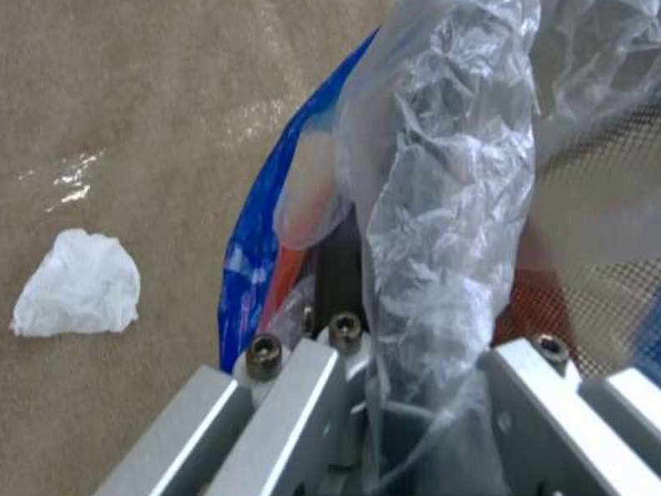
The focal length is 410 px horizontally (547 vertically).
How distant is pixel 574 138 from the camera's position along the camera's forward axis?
0.16m

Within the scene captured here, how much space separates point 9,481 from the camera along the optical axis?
14.89 inches

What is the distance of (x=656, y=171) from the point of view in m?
0.17

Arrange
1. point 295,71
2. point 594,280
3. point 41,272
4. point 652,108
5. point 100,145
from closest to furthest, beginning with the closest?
point 652,108 < point 594,280 < point 41,272 < point 100,145 < point 295,71

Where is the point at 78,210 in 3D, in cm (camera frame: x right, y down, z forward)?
(-28.4, -3.2, 47.1)

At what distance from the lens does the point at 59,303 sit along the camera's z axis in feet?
1.35

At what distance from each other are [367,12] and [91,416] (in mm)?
700

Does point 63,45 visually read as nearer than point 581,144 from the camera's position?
No

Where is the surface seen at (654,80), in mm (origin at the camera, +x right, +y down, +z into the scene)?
(120, -46, 146)

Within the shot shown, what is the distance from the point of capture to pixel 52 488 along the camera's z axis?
0.39m

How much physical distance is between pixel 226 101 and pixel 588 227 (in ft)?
1.69

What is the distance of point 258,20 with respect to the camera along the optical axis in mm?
679

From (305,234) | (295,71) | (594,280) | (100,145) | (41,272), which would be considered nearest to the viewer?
(305,234)

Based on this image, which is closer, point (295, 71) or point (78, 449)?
point (78, 449)

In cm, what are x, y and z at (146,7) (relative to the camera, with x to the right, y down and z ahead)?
(-26.6, -26.2, 59.3)

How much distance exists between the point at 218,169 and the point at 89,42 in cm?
20.5

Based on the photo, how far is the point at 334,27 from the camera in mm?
757

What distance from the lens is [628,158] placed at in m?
0.17

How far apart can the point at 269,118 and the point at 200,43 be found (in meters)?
0.13

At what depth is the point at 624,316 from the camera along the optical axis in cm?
20.9

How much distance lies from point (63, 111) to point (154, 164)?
0.11 m

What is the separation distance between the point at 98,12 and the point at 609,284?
630mm

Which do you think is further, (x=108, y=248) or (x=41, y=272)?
(x=108, y=248)
